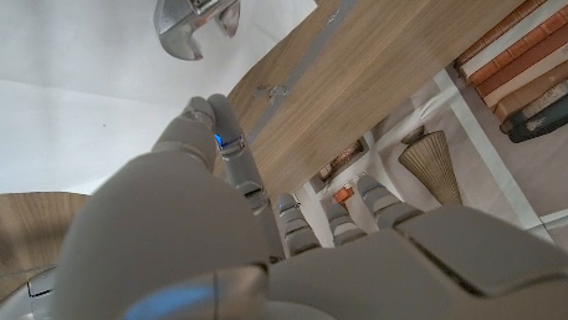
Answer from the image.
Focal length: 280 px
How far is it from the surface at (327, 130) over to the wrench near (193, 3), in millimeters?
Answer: Best guess: 308 millimeters.
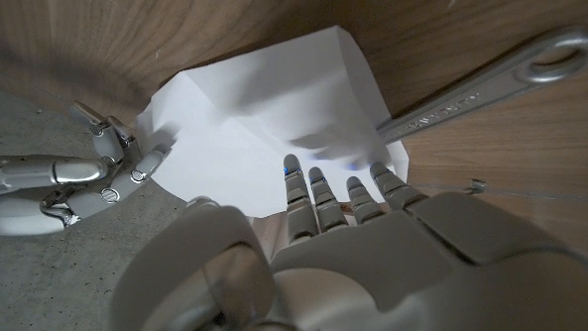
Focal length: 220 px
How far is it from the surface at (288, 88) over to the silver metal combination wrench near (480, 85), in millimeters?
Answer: Best guess: 104 millimeters.
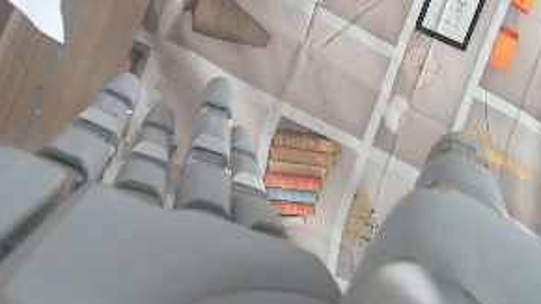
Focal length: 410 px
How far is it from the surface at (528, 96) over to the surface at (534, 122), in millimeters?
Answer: Best guess: 43 millimeters.
